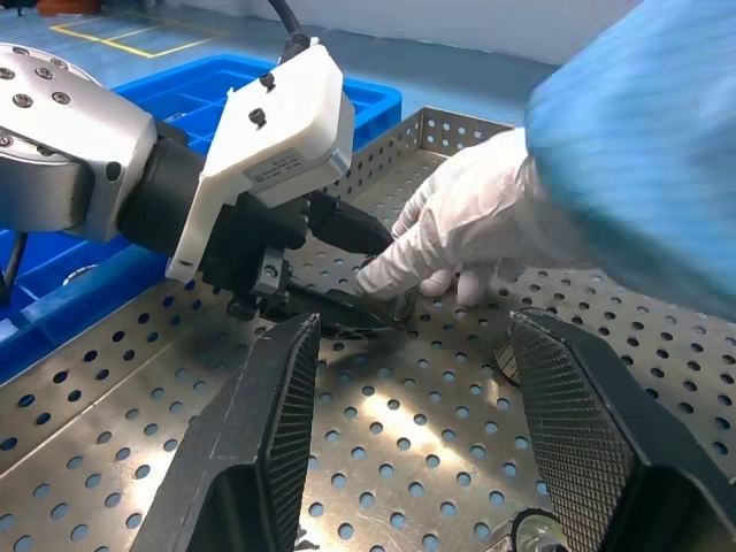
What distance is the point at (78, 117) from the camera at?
Approximately 0.162m.
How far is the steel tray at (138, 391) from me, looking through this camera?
I'd say 0.240m.
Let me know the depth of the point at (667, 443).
It's 0.061m away.
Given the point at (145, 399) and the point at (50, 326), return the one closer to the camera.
The point at (50, 326) is closest.
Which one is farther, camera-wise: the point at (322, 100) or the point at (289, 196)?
My answer is the point at (289, 196).
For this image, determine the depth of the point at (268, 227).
0.201m, roughly.
